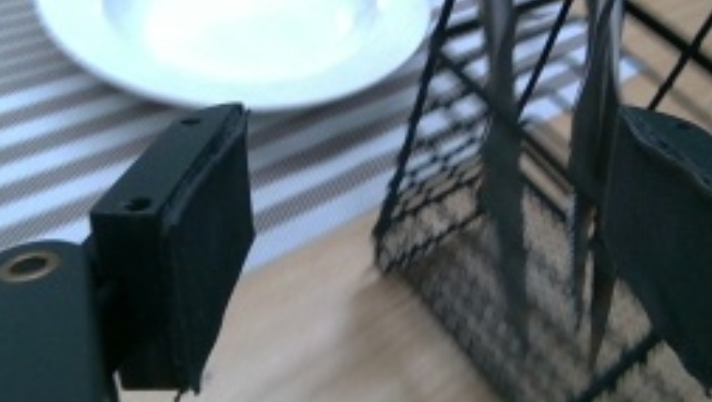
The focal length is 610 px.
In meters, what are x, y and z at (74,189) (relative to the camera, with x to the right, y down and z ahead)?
(-0.125, -0.006, 0.279)

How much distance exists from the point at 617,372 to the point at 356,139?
185 millimetres

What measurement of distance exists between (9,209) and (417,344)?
18.1 cm

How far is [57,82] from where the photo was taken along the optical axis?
31.9 cm

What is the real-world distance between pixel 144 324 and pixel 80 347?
1.8 centimetres

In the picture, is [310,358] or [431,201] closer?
[310,358]

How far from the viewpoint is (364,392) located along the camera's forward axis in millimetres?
237

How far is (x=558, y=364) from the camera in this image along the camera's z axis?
0.251 metres

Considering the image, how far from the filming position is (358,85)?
0.291m

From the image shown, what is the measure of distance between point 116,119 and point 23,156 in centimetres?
4.4

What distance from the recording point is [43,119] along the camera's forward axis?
0.991 feet

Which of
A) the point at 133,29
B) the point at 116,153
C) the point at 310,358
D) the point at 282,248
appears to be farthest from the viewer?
the point at 133,29

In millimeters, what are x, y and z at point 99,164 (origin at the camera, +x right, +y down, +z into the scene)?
(-118, -17, 288)

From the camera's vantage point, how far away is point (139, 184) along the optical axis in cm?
7.9

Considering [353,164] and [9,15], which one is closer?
[353,164]

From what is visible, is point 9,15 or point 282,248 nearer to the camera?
point 282,248

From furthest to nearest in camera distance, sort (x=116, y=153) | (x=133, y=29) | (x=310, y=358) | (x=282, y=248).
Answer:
(x=133, y=29) > (x=116, y=153) > (x=282, y=248) > (x=310, y=358)

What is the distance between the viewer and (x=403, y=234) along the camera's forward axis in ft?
0.905

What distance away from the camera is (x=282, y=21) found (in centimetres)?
36.3

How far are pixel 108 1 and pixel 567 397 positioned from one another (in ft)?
0.976

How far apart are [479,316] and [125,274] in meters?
0.204

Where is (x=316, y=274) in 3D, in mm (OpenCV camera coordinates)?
(-16, 31, 266)

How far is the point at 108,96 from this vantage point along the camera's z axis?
1.038 ft
